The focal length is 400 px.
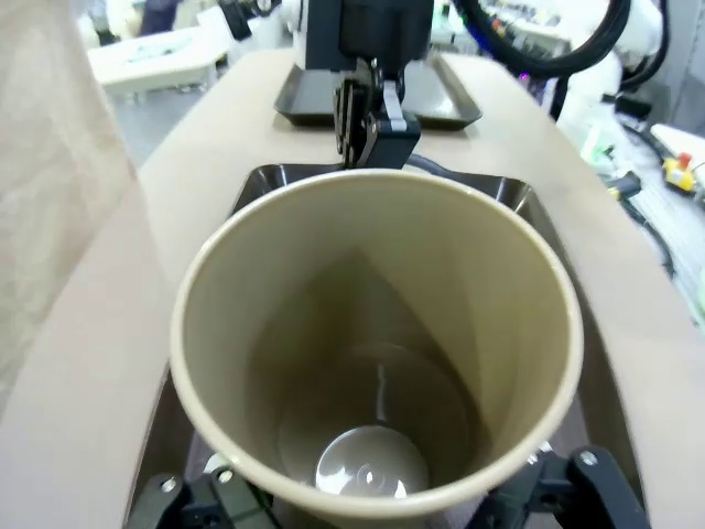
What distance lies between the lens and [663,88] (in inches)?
107.02

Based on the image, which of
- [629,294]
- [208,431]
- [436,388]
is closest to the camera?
[208,431]

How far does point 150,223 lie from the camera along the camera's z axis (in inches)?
13.72

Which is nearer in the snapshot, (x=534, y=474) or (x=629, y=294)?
(x=534, y=474)

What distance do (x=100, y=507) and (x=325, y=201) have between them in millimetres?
215

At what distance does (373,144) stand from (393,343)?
0.379 ft

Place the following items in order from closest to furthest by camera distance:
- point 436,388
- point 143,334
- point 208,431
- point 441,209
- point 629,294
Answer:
1. point 208,431
2. point 441,209
3. point 436,388
4. point 143,334
5. point 629,294

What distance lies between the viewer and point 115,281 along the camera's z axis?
295 mm

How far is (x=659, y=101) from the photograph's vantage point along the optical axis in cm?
279.2

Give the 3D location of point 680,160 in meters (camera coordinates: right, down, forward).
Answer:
(0.815, -0.319, 0.738)

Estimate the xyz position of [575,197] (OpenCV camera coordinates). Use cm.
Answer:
(25.7, -10.5, 41.7)

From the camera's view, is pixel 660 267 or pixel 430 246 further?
pixel 660 267

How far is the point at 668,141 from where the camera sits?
2.772ft

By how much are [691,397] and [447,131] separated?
1.418 ft

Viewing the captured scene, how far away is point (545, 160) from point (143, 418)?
1.731ft

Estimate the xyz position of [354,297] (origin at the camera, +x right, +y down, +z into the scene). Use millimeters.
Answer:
(-2, 4, 160)

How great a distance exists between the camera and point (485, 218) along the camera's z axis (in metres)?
0.119

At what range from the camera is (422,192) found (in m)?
0.127

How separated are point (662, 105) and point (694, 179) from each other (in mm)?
3282

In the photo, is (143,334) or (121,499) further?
(143,334)

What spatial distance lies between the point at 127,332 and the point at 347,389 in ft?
0.601

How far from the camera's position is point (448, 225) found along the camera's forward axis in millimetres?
129

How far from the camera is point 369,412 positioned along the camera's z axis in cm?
19.3
